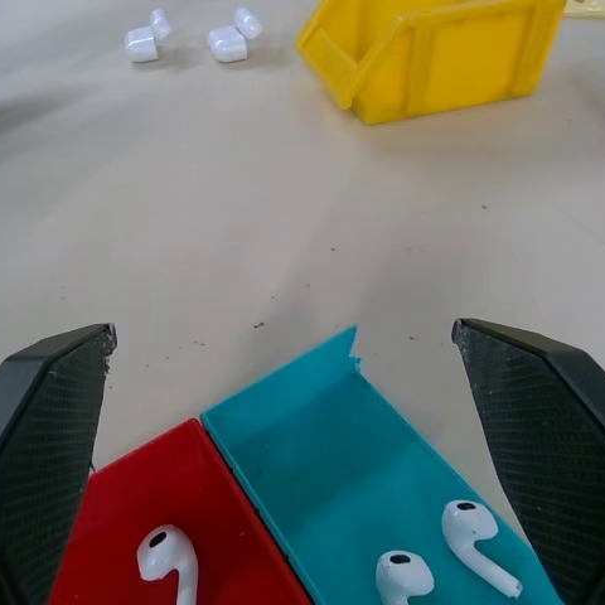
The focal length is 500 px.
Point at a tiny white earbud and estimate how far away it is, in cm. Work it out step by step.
Location: (164, 551)
Edges: (139, 565), (197, 565)
Size in the image = 197 − 139 = 58 px
Physical size ≈ 1.8 cm
Distance from the camera = focal length × physical size / size in the image = 500 × 1.8 / 58 = 15.5 cm
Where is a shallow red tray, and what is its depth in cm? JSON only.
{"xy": [175, 482], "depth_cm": 18.2}
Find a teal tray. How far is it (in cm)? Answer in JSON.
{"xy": [347, 484], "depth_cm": 17.8}
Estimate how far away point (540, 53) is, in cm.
35.2
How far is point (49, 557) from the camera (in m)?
0.070
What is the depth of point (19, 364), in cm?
7.3
